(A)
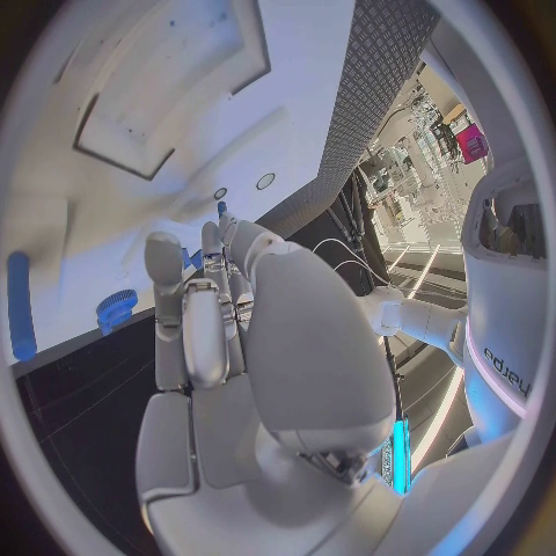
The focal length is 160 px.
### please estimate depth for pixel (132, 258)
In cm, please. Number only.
11.4

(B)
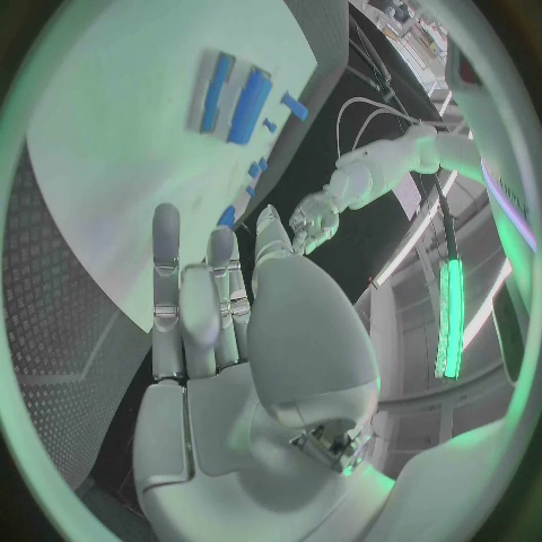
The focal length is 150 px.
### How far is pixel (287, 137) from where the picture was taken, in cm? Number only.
38.4

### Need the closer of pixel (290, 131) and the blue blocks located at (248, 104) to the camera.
blue blocks located at (248, 104)

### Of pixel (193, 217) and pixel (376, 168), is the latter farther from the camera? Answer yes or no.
yes

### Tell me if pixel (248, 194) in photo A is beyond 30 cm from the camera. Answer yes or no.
no

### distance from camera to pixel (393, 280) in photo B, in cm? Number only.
239.7

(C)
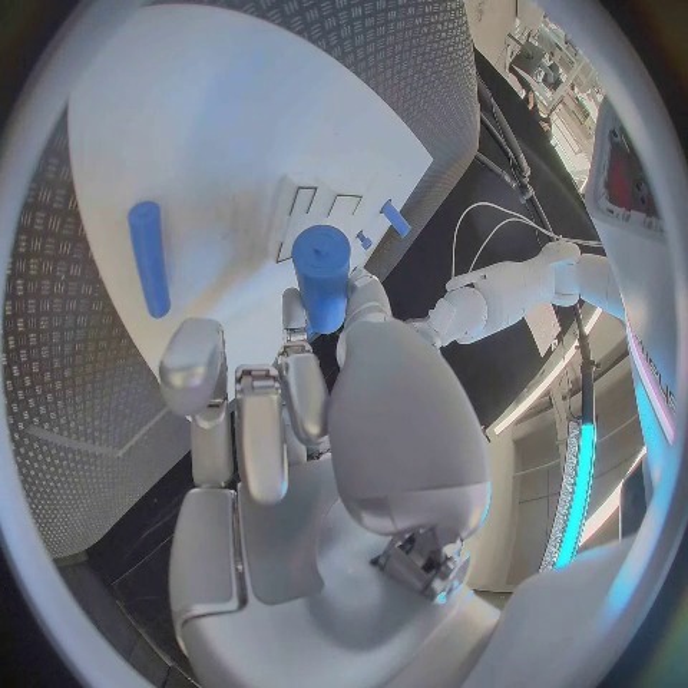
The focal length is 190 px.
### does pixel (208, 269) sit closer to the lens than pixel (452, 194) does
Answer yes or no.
yes

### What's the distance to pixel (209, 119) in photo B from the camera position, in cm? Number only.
9.6

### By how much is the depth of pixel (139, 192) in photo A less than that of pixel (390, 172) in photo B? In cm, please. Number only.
21.3

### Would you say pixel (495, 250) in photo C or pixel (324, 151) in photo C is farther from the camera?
pixel (495, 250) in photo C

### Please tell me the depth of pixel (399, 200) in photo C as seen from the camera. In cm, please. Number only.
26.1

